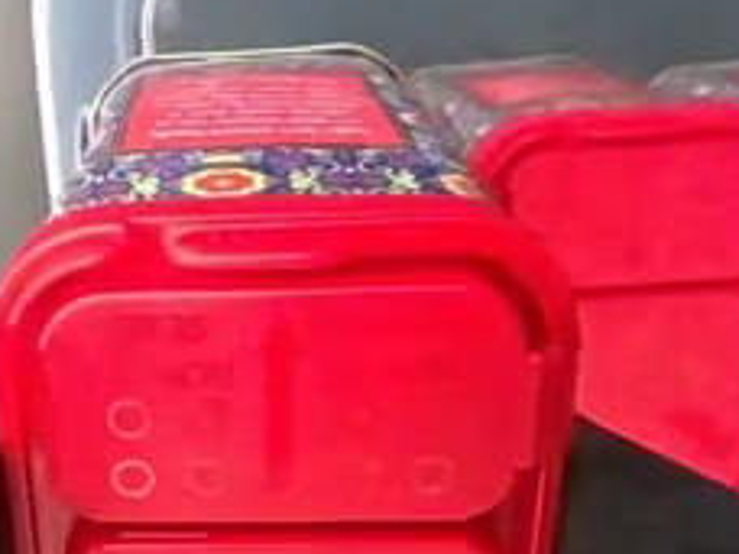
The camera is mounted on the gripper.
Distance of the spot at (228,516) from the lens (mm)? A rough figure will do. Maybe 89mm.
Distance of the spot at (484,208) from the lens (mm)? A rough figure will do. Maybe 90mm.
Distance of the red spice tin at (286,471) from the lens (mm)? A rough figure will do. Maybe 88mm.
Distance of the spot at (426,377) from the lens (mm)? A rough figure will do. Maybe 87mm.
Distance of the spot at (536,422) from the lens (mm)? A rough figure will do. Maybe 90mm.
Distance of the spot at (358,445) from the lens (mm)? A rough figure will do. Maybe 88mm.
